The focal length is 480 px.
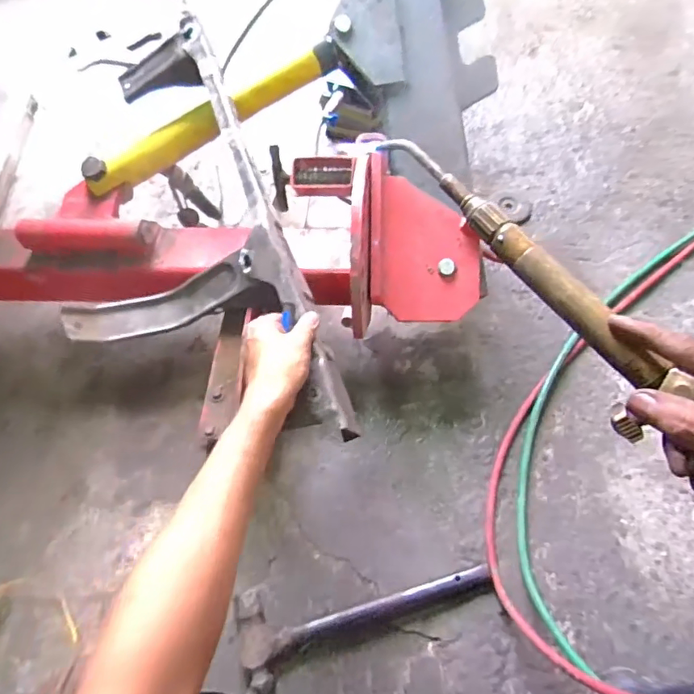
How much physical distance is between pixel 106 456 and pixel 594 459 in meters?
0.807

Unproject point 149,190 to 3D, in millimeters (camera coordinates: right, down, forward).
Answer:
(-436, -347, 1077)

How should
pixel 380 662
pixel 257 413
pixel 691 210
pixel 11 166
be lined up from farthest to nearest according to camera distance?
pixel 11 166
pixel 691 210
pixel 380 662
pixel 257 413

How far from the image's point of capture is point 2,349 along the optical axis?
92.5 cm

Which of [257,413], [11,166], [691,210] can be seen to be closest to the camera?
[257,413]

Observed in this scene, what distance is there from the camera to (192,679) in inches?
12.83

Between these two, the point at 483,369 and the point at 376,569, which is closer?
the point at 376,569

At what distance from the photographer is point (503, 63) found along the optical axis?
3.837 feet

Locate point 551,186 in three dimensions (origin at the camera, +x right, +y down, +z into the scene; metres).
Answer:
(0.439, -0.345, 1.021)

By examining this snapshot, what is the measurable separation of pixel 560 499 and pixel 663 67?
113.6 cm

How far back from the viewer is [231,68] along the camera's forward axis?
126.7 centimetres

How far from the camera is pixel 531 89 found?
112.1 centimetres

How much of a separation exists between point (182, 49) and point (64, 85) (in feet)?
2.640

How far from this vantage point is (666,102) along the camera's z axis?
109.6 centimetres

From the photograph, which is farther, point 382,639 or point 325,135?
point 325,135

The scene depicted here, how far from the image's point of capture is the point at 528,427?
0.760 metres

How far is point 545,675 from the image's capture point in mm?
641

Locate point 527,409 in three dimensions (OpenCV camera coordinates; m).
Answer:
(0.292, 0.100, 0.775)

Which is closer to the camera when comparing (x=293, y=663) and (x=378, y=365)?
(x=293, y=663)

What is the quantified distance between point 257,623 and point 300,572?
0.087 meters

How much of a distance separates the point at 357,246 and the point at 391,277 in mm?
129

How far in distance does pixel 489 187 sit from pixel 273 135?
45.6 centimetres

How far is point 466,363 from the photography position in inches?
32.43
